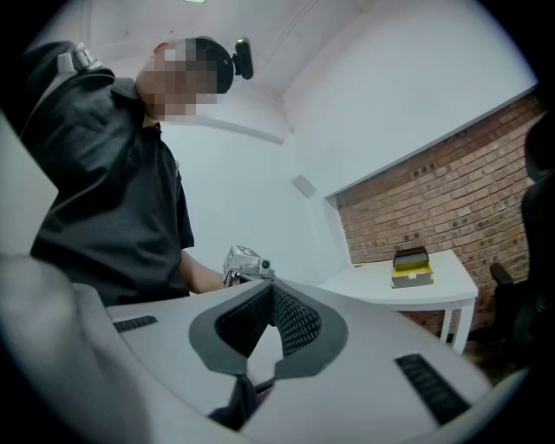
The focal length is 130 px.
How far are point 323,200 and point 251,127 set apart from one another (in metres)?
0.960

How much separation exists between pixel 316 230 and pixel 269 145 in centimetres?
93.9

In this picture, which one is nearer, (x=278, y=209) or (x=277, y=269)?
(x=277, y=269)

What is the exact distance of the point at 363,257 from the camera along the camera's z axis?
99.7 centimetres

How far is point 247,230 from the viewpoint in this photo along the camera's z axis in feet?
2.770

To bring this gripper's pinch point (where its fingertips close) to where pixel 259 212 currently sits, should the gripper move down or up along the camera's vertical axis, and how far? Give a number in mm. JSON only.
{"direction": "up", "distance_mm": 99}

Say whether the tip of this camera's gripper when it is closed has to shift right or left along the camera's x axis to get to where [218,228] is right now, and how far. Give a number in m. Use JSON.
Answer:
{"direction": "left", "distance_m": 0.338}

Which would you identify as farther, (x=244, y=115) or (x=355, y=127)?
(x=244, y=115)

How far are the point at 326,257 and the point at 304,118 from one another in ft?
4.843

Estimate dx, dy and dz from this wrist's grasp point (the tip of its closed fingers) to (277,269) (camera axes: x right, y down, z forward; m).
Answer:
(0.011, 0.305, 0.776)

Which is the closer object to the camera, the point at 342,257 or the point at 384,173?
the point at 384,173

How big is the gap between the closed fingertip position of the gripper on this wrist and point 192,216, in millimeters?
745

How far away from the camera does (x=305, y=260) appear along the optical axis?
1.046 metres

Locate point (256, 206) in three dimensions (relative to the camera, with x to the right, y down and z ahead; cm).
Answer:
(-14.5, -8.3, 92.8)

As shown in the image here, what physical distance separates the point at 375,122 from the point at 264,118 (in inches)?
41.65

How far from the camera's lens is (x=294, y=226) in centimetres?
107.7

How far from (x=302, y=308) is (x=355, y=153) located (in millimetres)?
1160

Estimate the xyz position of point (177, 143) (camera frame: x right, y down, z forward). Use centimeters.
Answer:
(-68.4, -51.7, 70.1)

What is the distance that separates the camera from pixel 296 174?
126.0 cm

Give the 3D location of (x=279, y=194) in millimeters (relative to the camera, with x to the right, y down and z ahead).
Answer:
(27, -199, 1083)

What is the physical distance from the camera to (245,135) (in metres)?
1.055

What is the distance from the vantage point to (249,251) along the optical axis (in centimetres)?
31.2

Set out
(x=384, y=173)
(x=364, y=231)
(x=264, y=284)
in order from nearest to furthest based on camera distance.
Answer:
(x=264, y=284), (x=384, y=173), (x=364, y=231)

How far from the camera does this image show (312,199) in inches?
47.95

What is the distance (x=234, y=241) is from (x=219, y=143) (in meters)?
0.754

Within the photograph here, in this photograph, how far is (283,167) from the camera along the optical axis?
1.201 m

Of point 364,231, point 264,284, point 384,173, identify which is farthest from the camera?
point 364,231
